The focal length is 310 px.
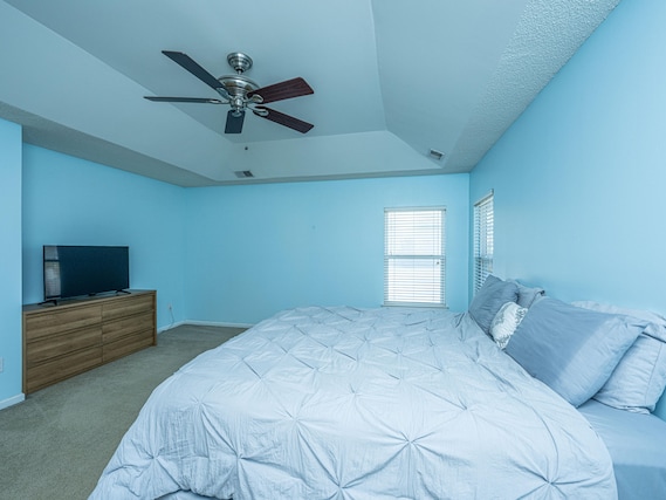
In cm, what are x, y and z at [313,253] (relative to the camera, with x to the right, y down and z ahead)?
(-31, 5, 475)

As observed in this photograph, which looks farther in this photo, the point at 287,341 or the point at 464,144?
the point at 464,144

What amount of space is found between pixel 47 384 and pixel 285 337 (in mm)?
2493

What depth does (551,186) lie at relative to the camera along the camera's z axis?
6.53 ft

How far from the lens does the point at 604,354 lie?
1.19m

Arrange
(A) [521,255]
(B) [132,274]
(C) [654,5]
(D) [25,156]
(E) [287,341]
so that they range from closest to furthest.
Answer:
(C) [654,5] → (E) [287,341] → (A) [521,255] → (D) [25,156] → (B) [132,274]

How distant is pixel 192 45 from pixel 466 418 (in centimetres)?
277

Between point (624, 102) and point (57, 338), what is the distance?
14.6 ft

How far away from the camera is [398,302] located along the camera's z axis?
455 centimetres

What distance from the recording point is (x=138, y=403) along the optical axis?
2.57 metres

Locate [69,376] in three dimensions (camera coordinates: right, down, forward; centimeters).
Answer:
(-261, 125, 302)

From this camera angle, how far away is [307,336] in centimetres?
219

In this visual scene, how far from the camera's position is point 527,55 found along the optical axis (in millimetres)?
1707

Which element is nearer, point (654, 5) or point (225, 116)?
point (654, 5)

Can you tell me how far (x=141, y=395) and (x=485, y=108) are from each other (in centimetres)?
369

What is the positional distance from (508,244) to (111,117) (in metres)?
3.74

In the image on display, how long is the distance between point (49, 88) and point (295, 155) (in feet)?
8.09

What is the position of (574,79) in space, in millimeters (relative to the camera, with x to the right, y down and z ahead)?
(1316, -933, 1716)

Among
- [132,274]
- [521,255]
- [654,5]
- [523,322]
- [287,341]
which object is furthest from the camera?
[132,274]

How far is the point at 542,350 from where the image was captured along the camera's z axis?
1452 millimetres

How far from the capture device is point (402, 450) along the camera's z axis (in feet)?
3.74

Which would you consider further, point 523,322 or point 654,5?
point 523,322

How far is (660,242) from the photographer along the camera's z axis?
3.85 feet
